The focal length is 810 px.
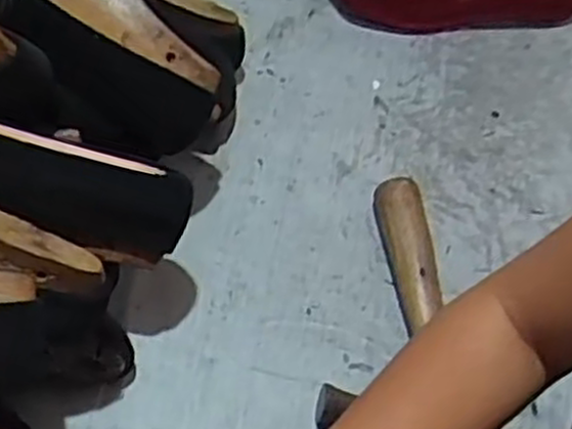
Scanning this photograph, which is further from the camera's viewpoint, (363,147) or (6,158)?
(363,147)

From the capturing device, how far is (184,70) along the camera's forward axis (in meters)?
0.596

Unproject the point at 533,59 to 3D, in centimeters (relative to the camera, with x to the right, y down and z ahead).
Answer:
(22.7, -14.2, 82.0)

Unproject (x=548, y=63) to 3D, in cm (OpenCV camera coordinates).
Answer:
(24.1, -13.8, 82.1)

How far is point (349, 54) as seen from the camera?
31.14 inches

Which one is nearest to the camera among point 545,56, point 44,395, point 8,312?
point 8,312

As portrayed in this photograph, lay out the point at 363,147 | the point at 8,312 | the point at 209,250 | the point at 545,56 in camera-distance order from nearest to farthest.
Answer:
the point at 8,312 < the point at 209,250 < the point at 363,147 < the point at 545,56

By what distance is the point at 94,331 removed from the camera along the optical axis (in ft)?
1.856

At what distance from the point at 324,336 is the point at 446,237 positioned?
146 mm

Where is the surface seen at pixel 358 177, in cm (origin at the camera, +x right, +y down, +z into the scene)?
(6.0, -3.1, 72.4)

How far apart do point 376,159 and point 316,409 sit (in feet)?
0.801

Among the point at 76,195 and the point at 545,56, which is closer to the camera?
the point at 76,195

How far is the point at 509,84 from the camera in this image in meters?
0.801

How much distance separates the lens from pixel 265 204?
2.303 ft

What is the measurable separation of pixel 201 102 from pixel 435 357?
0.895 ft

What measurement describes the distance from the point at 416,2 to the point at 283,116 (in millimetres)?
163

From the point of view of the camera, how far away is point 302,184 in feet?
2.349

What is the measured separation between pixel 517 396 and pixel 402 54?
17.64 inches

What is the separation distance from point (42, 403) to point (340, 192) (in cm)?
31.0

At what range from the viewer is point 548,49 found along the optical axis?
831 millimetres

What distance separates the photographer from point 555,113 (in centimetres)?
78.9

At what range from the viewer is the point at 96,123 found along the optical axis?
0.591 meters
